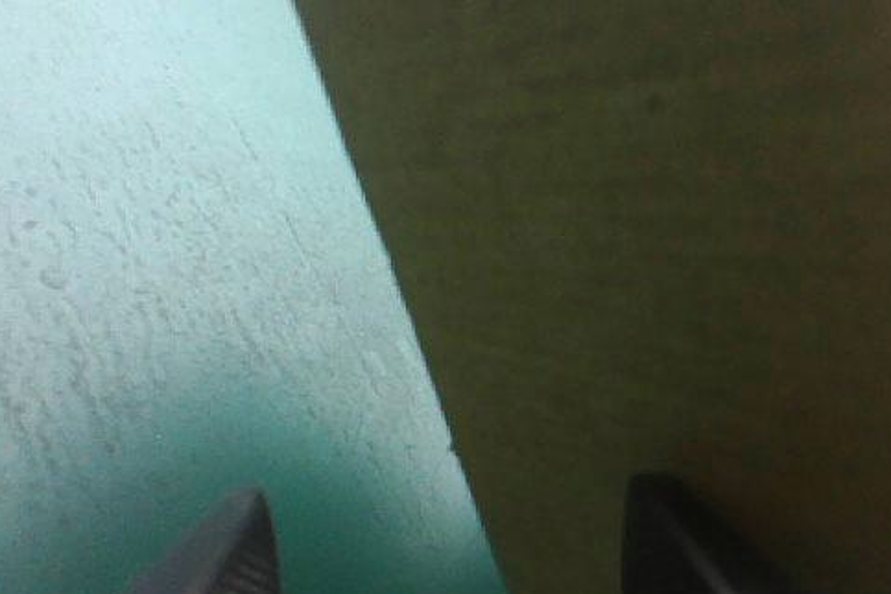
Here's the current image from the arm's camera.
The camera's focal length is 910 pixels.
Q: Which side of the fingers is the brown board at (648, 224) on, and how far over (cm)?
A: 2.2 centimeters to the right
